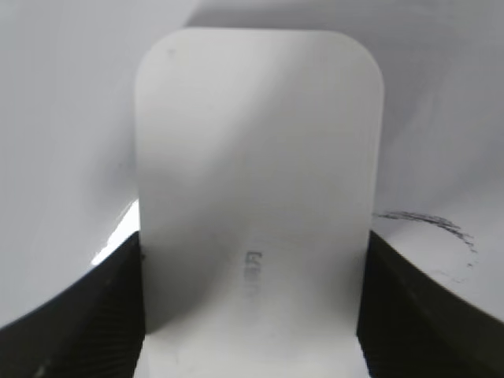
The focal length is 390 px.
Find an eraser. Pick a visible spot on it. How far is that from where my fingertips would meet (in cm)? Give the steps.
Where the fingertips would meet: at (250, 255), depth ≈ 12.1 cm
Eraser: at (257, 142), depth ≈ 9.8 cm
Forward = object depth − fingertip depth = 9.8 − 12.1 = -2.3 cm
Right of the fingertips ≈ 0.2 cm
Down from the fingertips ≈ -3.4 cm
Straight-line distance = √(forward² + right² + down²) = √((-2.3)² + 0.2² + (-3.4)²) = 4.1 cm
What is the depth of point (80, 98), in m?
0.14
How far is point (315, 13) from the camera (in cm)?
12.7
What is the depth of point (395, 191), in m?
0.14
